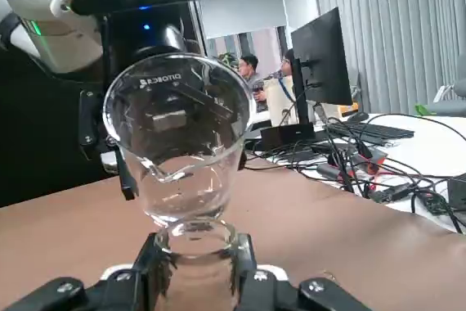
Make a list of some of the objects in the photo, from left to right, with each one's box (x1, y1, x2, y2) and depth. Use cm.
1. tangled black cable: [244, 141, 392, 188]; 98.2 cm
2. black computer monitor: [292, 7, 352, 123]; 120.9 cm
3. tangled black cable: [325, 119, 354, 193]; 75.5 cm
4. black keyboard: [329, 123, 414, 145]; 105.8 cm
5. black computer mouse: [347, 112, 370, 123]; 147.3 cm

